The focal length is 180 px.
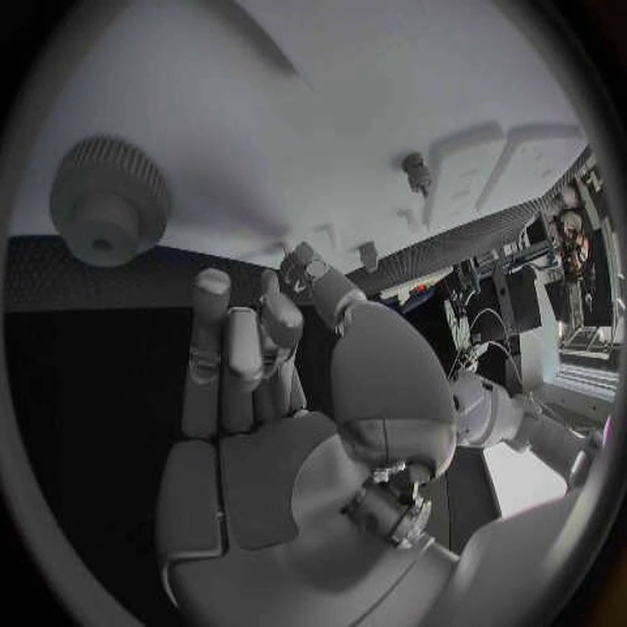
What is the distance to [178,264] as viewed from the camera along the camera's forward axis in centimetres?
12.3

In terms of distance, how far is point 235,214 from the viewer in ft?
0.314

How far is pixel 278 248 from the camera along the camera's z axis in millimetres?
153

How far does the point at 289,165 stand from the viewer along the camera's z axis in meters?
0.074

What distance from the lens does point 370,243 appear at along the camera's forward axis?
0.602ft

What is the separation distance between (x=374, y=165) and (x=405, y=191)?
4.3cm

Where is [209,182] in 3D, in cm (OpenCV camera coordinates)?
(-4.7, -5.0, 6.8)

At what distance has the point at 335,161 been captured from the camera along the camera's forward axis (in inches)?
3.04

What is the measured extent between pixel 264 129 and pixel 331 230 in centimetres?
8.9

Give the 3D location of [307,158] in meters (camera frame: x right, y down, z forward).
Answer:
(0.000, -0.060, 0.073)

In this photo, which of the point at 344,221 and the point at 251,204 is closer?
the point at 251,204

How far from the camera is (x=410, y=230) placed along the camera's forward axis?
13.8 cm

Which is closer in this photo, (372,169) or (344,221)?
(372,169)

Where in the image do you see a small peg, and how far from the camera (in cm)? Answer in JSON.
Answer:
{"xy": [417, 169], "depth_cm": 7.6}

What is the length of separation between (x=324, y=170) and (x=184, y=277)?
0.486 ft

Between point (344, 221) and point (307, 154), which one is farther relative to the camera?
point (344, 221)

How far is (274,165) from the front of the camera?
72mm

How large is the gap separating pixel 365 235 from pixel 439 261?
36.1 centimetres
